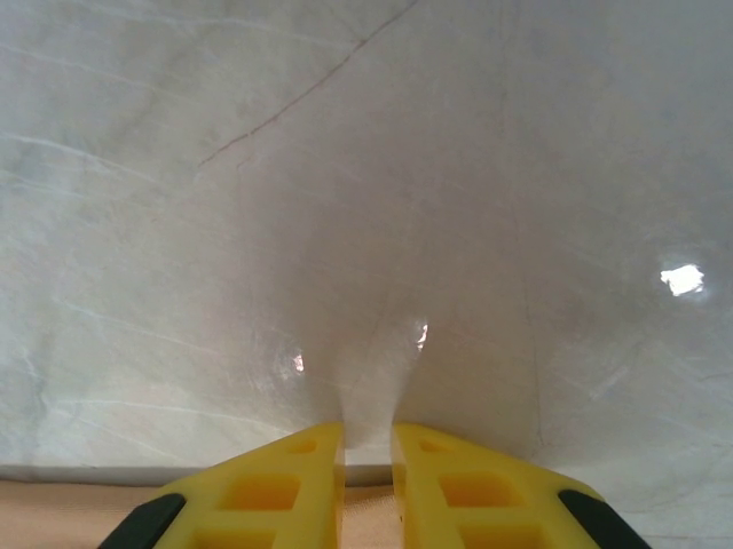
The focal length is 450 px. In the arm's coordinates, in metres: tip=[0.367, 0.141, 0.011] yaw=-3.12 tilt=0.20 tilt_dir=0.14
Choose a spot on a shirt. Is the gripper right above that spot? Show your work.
Shirt: at (69, 515)
Where the gripper would land: (368, 444)
Error right in the image ≈ -0.082 m
Error up in the image ≈ -0.039 m
Image right, in the arm's axes = (cos(yaw), sin(yaw)) = (cos(-3.12), sin(-3.12)) = (-1.000, -0.022)
Image up, in the arm's axes = (-sin(yaw), cos(yaw)) = (0.022, -1.000)
Move = error right × image right + error up × image up = -0.082 × (-1.000, -0.022) + (-0.039) × (0.022, -1.000) = (0.081, 0.041) m
Target = tip + move = (0.367, 0.141) + (0.081, 0.041) = (0.448, 0.182) m
Length of the move = √(0.081² + 0.041²) = 0.091 m
Lined up (within 0.02 m)? 0.091 ≥ 0.02, so no
